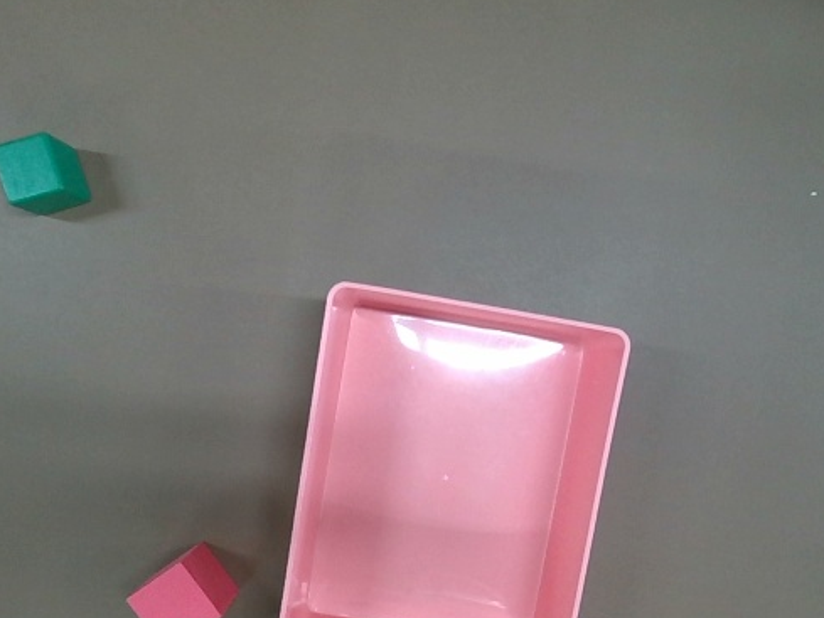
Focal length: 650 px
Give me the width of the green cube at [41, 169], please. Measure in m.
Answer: Approx. 0.065m.
